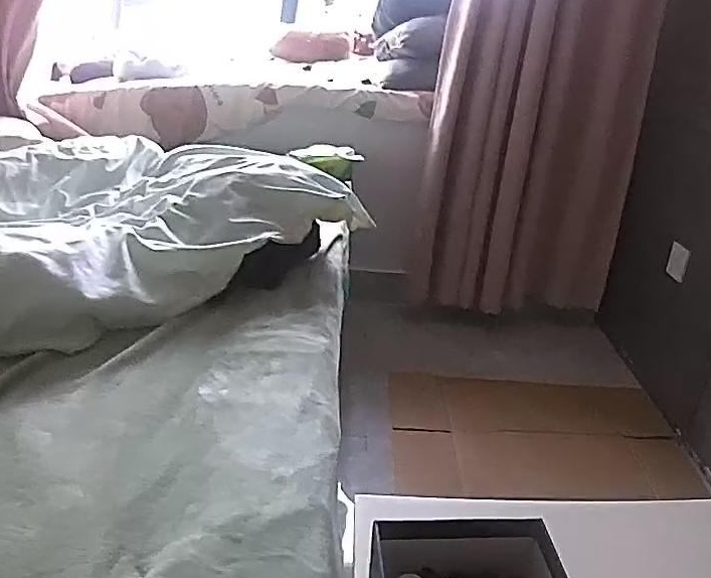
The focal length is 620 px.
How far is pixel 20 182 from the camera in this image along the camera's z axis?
104.1cm

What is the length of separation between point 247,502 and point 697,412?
1178mm

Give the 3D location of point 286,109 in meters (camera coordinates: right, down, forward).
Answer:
(-0.216, -0.519, 1.739)

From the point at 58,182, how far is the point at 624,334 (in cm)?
151.7

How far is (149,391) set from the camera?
569mm

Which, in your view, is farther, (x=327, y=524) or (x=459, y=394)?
(x=459, y=394)

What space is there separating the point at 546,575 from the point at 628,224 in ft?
5.291

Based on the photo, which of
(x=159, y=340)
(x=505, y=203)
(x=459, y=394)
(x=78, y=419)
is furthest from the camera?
(x=505, y=203)

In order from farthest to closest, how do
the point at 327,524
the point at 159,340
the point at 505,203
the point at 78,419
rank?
1. the point at 505,203
2. the point at 159,340
3. the point at 78,419
4. the point at 327,524

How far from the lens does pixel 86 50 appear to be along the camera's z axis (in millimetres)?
2226

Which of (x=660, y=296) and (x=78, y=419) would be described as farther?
(x=660, y=296)

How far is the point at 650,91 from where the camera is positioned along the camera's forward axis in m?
1.619

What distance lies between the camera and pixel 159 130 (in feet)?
5.704

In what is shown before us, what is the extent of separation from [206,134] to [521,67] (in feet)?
2.909

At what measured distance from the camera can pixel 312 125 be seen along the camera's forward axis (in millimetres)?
1750

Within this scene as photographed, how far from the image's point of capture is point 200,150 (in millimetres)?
1125

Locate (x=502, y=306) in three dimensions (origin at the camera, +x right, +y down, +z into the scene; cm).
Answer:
(43.0, 4.9, 179.2)

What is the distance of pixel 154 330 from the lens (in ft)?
2.188

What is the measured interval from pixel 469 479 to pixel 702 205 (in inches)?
33.70

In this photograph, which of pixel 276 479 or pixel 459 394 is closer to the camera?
pixel 276 479

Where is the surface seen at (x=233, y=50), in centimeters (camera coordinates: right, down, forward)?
(-52.3, -96.2, 234.3)

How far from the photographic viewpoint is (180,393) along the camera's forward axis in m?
0.571

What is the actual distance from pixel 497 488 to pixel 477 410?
11.30 inches
